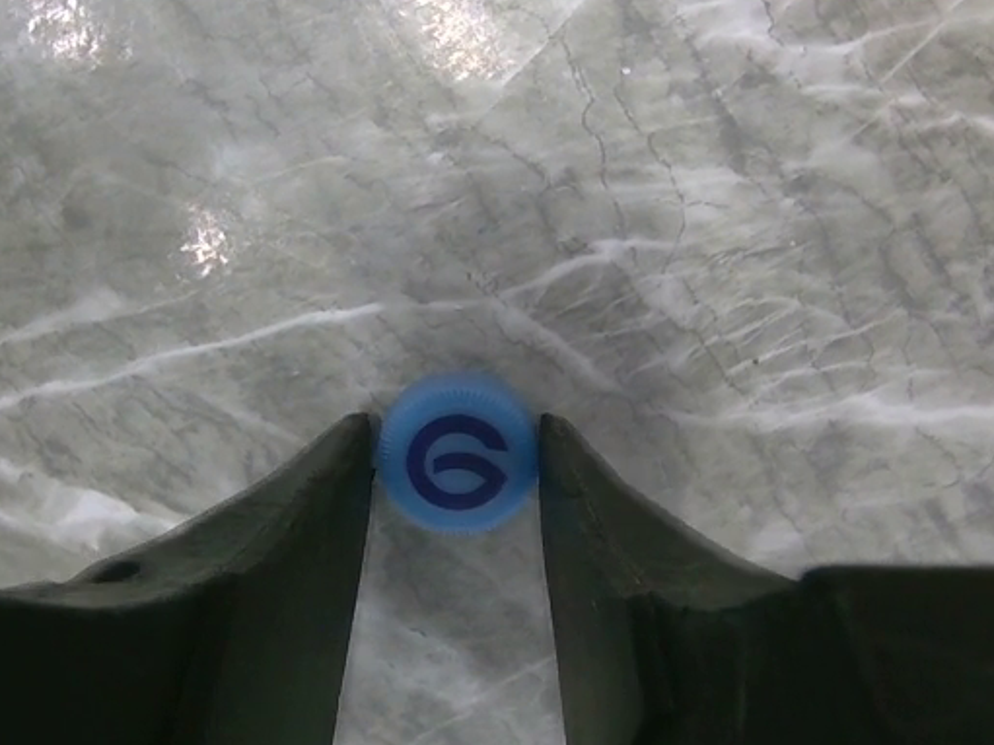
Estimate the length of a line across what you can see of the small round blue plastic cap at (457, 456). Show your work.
Actual size ≈ 3.1 cm
Opposite edges: (457, 376), (457, 532)
Apparent size = 532 − 376 = 156 px
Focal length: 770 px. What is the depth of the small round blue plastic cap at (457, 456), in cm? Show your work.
Depth = focal length × actual size ÷ apparent size = 770 × 3.1 ÷ 156 = 15.3 cm
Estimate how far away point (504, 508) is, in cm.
14.8
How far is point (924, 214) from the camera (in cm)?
14.2
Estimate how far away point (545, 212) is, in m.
0.142
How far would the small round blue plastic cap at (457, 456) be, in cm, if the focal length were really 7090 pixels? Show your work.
Depth = focal length × actual size ÷ apparent size = 7090 × 3.1 ÷ 156 = 140.9 cm
